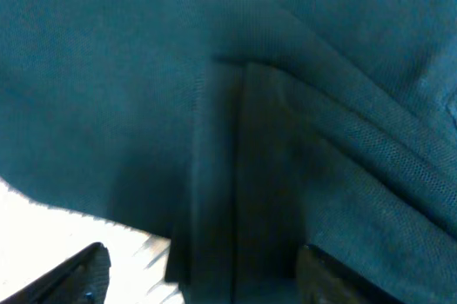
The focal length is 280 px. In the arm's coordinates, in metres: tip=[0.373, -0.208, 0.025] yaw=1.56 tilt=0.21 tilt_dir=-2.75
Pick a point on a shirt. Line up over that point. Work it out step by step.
Shirt: at (57, 103)
Going straight down, the gripper lands at: (204, 237)
Offset right in the image ≈ -0.063 m
Offset up in the image ≈ 0.048 m
Image right, in the arm's axes = (cos(yaw), sin(yaw)) = (cos(1.56), sin(1.56)) = (0.011, 1.000)
Image up, in the arm's axes = (-sin(yaw), cos(yaw)) = (-1.000, 0.011)
Move = offset right × image right + offset up × image up = -0.063 × (0.011, 1.000) + 0.048 × (-1.000, 0.011) = (-0.049, -0.062) m
New position = tip + move = (0.373, -0.208) + (-0.049, -0.062) = (0.324, -0.270) m
Distance to move = √((-0.049)² + (-0.062)²) = 0.079 m
Lined up to begin with (within 0.02 m)? 0.079 ≥ 0.02, so no
